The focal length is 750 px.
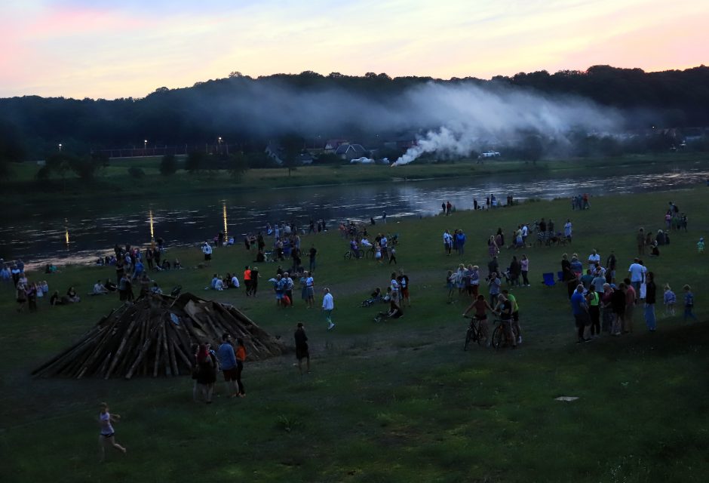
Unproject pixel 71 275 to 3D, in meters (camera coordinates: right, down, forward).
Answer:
(-15.72, 1.91, 41.69)

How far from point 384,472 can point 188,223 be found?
66.4 metres

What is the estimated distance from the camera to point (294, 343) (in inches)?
950

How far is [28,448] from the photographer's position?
15.0 metres

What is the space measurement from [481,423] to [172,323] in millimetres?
10891

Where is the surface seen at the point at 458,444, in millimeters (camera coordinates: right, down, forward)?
(1828, 3569, 13234)

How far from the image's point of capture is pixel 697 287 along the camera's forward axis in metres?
25.2

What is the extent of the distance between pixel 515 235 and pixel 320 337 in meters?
18.4

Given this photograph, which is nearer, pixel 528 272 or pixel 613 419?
pixel 613 419

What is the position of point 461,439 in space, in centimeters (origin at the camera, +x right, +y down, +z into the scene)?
(192, 354, 1343)

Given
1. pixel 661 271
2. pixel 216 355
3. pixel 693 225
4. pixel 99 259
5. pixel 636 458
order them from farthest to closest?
pixel 99 259
pixel 693 225
pixel 661 271
pixel 216 355
pixel 636 458

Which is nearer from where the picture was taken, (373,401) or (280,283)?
(373,401)

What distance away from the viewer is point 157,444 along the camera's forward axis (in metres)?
14.5

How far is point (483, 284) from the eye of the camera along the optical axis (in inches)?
1169

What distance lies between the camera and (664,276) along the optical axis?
2800cm

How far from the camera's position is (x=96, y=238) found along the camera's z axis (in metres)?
67.1

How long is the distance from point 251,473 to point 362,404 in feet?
11.9

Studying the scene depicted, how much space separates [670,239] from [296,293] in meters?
18.8

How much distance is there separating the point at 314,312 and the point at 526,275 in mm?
8382

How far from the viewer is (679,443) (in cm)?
1230

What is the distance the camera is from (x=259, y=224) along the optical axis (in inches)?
2835

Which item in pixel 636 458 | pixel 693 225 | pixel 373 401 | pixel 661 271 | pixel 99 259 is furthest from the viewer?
pixel 99 259

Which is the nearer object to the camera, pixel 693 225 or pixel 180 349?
pixel 180 349
